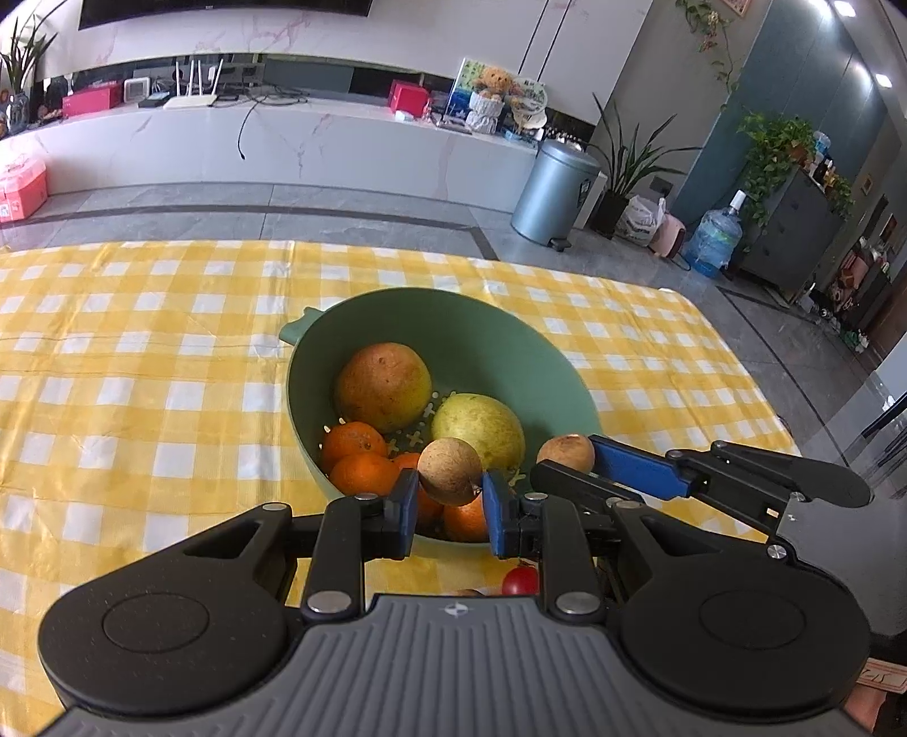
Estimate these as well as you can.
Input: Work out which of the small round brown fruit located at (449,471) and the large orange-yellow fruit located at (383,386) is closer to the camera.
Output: The small round brown fruit
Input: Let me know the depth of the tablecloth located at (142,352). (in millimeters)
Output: 282 millimeters
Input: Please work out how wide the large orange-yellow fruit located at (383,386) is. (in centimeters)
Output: 6.2 centimeters
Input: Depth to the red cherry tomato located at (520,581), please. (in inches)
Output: 9.4 inches
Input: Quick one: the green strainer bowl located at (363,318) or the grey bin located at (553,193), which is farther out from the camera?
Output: The grey bin
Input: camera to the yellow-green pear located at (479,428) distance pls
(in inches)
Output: 10.2 inches
